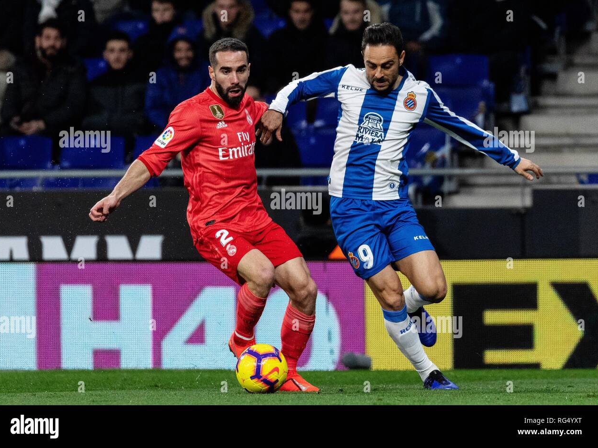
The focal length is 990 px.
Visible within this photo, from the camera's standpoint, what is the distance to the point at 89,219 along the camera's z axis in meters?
8.22

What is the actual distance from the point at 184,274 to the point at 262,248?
7.35ft

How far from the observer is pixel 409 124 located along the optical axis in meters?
6.15

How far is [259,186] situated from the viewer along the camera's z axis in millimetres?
8390

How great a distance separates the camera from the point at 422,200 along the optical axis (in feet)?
29.5

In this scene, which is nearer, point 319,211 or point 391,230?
point 391,230

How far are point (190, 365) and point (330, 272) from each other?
4.53ft

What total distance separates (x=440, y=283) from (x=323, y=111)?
4.49 metres

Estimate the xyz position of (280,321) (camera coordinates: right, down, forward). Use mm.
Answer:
(-156, 811, 8211)

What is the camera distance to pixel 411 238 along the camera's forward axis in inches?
239

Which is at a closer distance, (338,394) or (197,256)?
(338,394)

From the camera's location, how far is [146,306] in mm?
8192

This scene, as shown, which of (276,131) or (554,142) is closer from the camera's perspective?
(276,131)

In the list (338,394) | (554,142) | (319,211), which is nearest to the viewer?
(338,394)

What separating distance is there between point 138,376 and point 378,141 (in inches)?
113

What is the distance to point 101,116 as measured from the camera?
32.6 feet

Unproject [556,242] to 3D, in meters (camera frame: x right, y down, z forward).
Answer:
(2.13, 0.15, 8.20)

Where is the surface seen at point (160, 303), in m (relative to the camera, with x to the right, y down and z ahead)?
(-1.15, 0.66, 8.20)

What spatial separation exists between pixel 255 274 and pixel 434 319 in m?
2.64

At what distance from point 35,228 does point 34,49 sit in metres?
3.29

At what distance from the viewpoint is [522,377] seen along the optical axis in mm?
7489

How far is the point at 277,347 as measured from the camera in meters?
8.19

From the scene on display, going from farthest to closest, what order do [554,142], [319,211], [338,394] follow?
[554,142]
[319,211]
[338,394]
